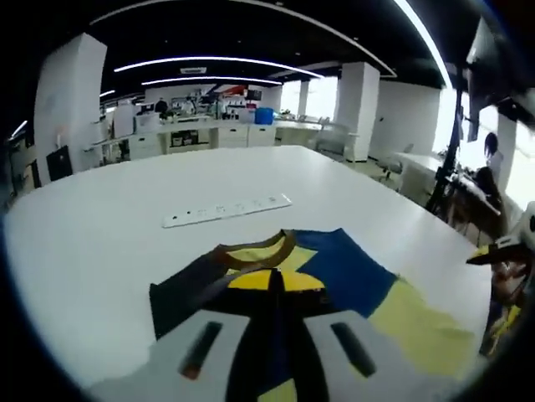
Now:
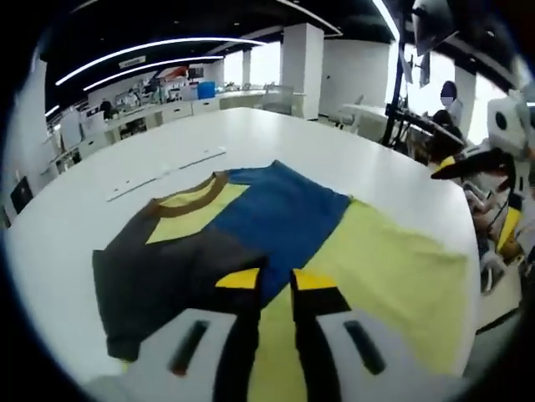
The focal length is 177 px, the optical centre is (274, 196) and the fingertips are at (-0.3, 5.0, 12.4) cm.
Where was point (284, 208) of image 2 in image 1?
[344, 278]
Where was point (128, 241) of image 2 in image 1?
[190, 284]
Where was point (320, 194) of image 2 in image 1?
[374, 269]
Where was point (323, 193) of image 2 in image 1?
[376, 268]
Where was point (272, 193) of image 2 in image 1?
[336, 262]
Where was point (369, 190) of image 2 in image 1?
[412, 267]
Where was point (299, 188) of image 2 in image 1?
[358, 262]
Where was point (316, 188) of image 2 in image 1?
[371, 263]
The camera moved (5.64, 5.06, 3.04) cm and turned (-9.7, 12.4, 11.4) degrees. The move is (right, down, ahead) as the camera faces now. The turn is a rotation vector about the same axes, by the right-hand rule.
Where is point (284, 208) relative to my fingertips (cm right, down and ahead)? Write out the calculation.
Match in image 1: (344, 278)
Lens distortion: too large to triangulate
Depth ~ 22.9 cm
Right of the camera = (x - centre x) * depth / focal length = (284 - 274) * 22.9 / 177 = 1.3 cm
Down from the camera = (y - centre y) * depth / focal length = (208 - 196) * 22.9 / 177 = 1.6 cm
From the fingertips = (right, down, depth) - fingertips = (1.3, 1.6, 22.9) - (-0.3, 5.0, 12.4) = (1.6, -3.4, 10.5) cm
Is that point where the fingertips would close? no
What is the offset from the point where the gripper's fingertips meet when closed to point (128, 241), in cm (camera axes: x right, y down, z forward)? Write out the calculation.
Match in image 1: (190, 284)
Lens distortion: too large to triangulate
Depth ~ 16.4 cm
Right of the camera ~ -18.9 cm
Down from the camera ~ 5.8 cm
From the fingertips = (right, down, depth) - fingertips = (-18.9, 5.8, 16.4) - (-0.3, 5.0, 12.4) = (-18.6, 0.8, 4.0) cm
Is that point where the fingertips would close? no
